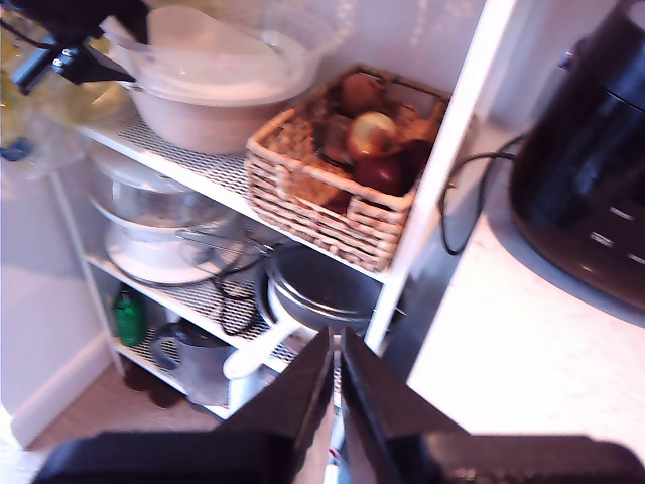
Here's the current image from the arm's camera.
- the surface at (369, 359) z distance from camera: 0.107m
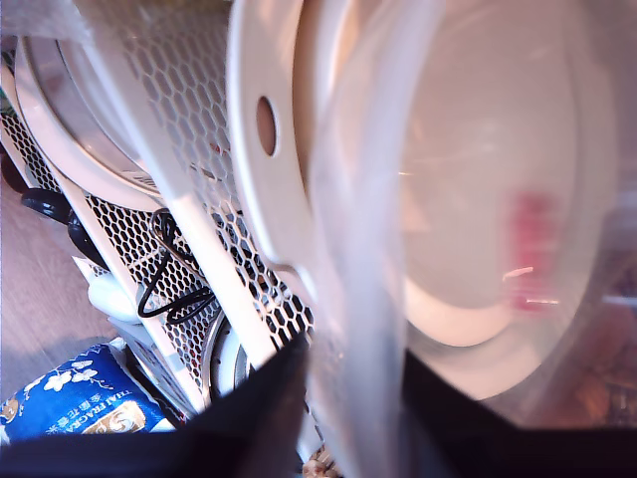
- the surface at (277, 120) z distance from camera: 0.154m
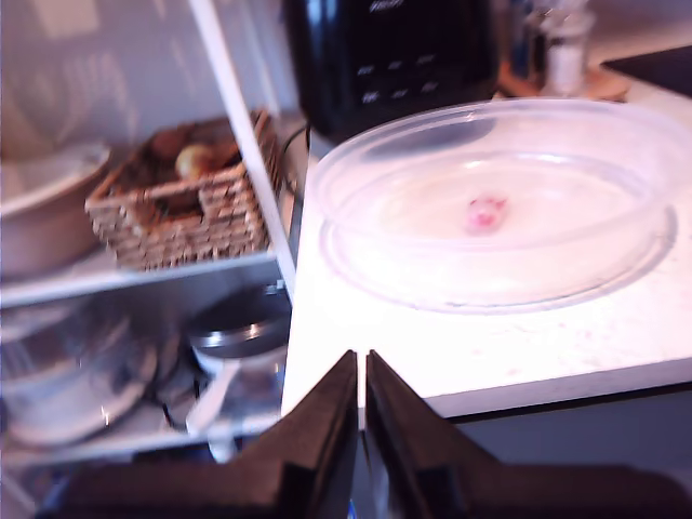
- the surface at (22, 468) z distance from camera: 0.905m
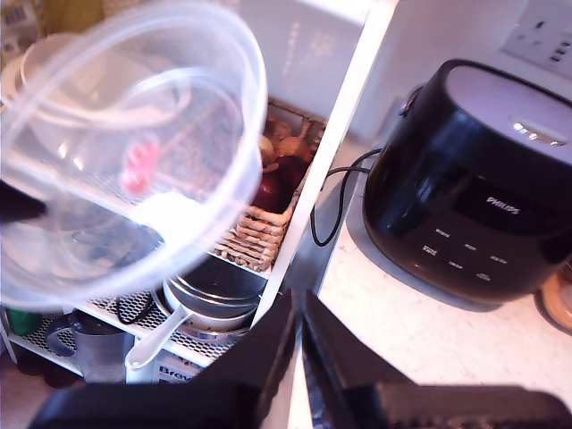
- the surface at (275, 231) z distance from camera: 0.506m
